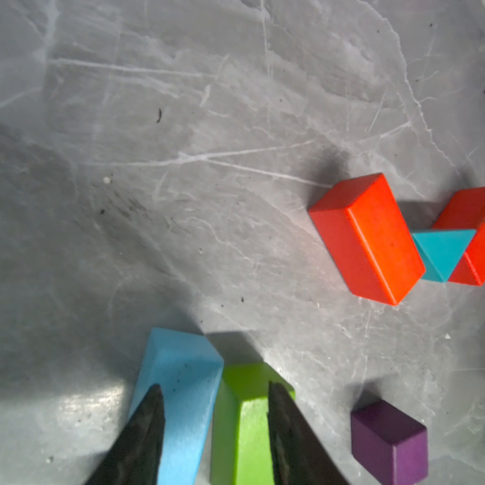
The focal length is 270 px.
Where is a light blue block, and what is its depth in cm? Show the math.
Position in the image: (440, 245)
Opposite edges: (443, 230), (443, 281)
Span in the image = 281 - 230 = 51 px
Physical span ≈ 2.8 cm
Depth = focal length · physical span / span in the image = 270 · 2.8 / 51 = 14.8 cm
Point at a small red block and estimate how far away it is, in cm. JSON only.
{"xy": [356, 216], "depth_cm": 13.1}
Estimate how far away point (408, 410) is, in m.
0.19
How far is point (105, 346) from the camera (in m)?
0.12
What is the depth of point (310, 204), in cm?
15.6
